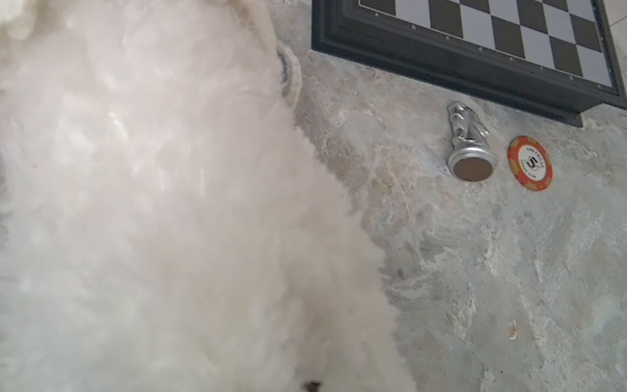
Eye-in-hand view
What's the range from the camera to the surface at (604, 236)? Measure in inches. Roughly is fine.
Around 17 inches.
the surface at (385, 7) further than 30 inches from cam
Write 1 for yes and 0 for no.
0
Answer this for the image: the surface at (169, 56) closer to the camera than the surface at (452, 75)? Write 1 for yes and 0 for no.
1
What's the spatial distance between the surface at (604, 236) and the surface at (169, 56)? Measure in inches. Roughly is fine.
Just about 17 inches.
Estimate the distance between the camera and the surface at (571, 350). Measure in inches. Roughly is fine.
Estimated at 15 inches.
